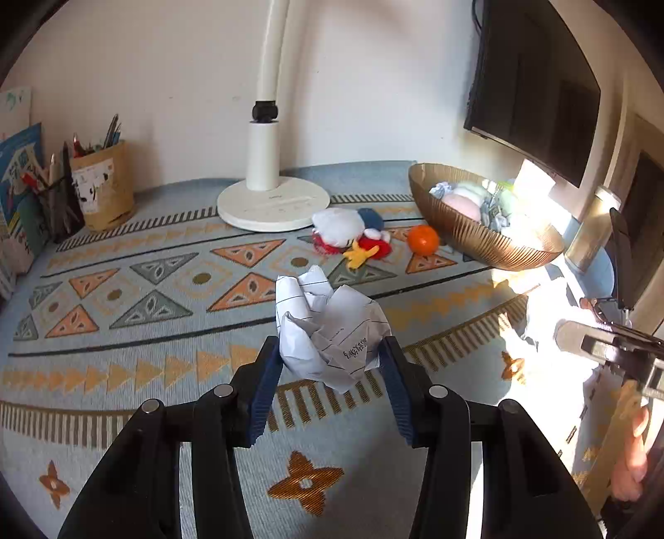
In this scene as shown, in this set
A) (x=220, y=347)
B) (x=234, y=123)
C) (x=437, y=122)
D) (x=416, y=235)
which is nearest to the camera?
(x=220, y=347)

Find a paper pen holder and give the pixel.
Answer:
(103, 190)

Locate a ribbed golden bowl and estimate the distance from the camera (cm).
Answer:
(478,236), 23.9 cm

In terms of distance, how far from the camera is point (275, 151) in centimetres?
31.9

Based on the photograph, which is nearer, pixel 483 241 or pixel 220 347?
pixel 220 347

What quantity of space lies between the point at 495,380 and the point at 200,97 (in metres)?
0.506

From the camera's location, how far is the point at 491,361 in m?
0.187

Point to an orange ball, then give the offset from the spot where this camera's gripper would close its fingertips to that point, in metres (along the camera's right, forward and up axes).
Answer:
(423, 240), offset (0.110, 0.150, 0.077)

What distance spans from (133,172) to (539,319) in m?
0.631

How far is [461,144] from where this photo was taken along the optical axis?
1.641ft

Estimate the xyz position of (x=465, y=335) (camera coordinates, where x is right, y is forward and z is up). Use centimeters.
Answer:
(12.6, 20.8, -5.4)

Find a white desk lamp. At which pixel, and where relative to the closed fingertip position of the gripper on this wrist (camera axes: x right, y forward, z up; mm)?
[272, 203], offset (-74, 185, 130)

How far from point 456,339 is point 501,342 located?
2.18 inches

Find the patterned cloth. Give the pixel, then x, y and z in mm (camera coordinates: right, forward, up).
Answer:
[124, 372], at (-155, 137, -73)

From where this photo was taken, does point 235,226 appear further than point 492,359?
Yes

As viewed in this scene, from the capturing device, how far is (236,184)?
1.162ft

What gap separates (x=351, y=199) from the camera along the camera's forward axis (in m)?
0.395

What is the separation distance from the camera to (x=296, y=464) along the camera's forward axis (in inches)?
4.68

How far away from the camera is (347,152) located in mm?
436

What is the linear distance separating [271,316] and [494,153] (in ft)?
2.397

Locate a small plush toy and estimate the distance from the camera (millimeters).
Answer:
(351, 235), 265 millimeters

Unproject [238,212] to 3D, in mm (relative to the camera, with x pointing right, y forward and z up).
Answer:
(-110, 291, 78)

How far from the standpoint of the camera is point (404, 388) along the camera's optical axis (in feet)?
0.249
